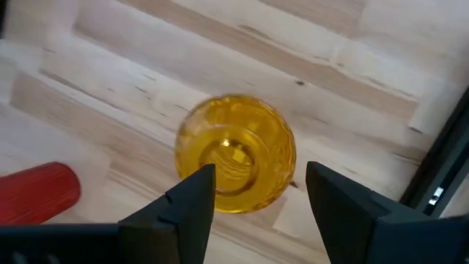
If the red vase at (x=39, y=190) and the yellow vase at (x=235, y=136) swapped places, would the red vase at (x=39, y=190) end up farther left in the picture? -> No
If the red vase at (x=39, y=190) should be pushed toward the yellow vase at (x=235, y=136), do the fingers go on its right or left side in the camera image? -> Left
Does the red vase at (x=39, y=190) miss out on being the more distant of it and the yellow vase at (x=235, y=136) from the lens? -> No
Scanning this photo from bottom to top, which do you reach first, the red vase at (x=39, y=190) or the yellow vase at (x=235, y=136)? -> The red vase
